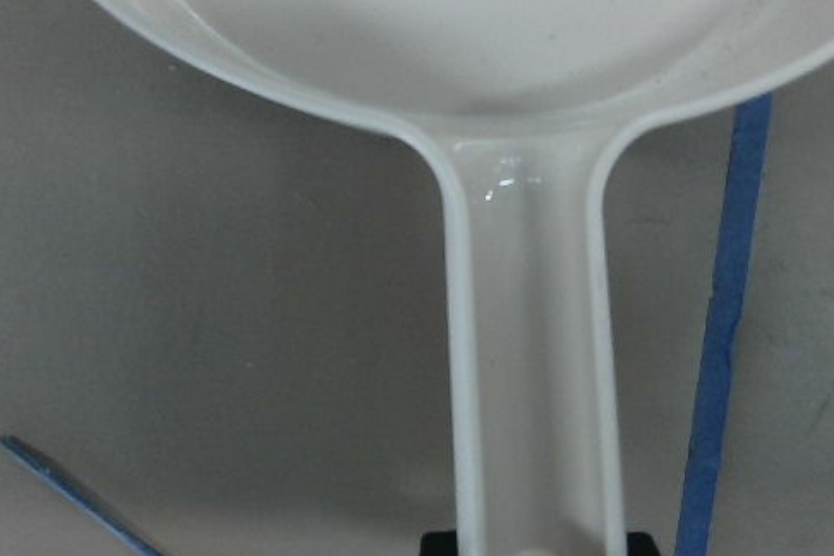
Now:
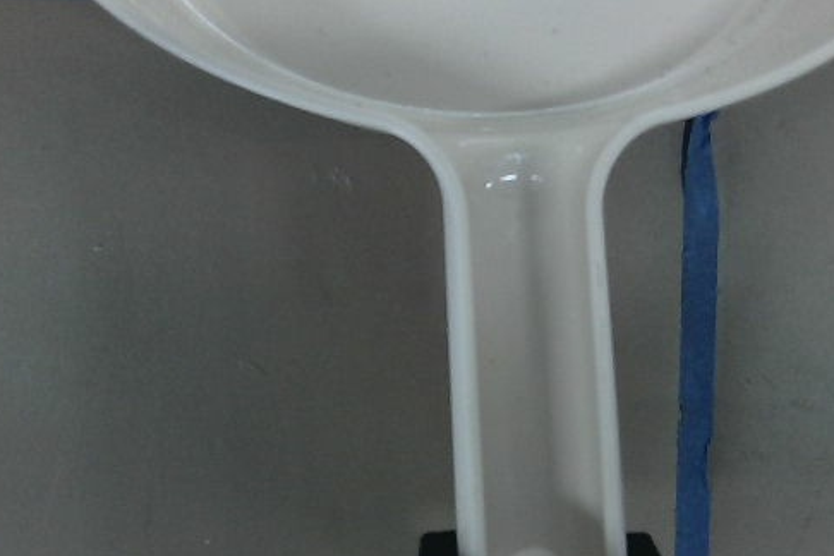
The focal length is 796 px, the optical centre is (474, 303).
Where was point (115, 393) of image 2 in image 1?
[176, 213]
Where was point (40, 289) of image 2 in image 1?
[113, 103]
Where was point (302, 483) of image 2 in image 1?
[345, 318]
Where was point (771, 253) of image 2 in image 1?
[817, 144]
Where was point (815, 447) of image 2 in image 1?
out of view
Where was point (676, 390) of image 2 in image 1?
[711, 268]
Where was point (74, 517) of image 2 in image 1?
[125, 327]
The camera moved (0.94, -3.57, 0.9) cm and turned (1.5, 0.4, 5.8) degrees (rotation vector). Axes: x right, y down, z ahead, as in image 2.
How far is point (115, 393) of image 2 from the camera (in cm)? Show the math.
Match in image 1: (176, 213)
Lens distortion: small
Without the rotation = (176, 213) rotated by (-1.5, -0.4, -5.8) degrees = (164, 265)
Disparity in y = 265 - 393 = -128 px
Pixels from centre = 265 - 303 = -38 px
Depth = (focal length * move down - pixels from centre * move ahead) / disparity = (796 * (-3.57) - (-38) * 0.9) / (-128) = (-2841.72 - (-34.2)) / (-128) = -2807.52 / (-128) = 21.9 cm
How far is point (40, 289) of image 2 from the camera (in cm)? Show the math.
Match in image 1: (113, 103)
Lens distortion: small
Without the rotation = (113, 103) rotated by (-1.5, -0.4, -5.8) degrees = (91, 162)
Disparity in y = 162 - 289 = -127 px
Pixels from centre = 162 - 303 = -141 px
Depth = (focal length * move down - pixels from centre * move ahead) / disparity = (796 * (-3.57) - (-141) * 0.9) / (-127) = (-2841.72 - (-126.9)) / (-127) = -2714.82 / (-127) = 21.4 cm
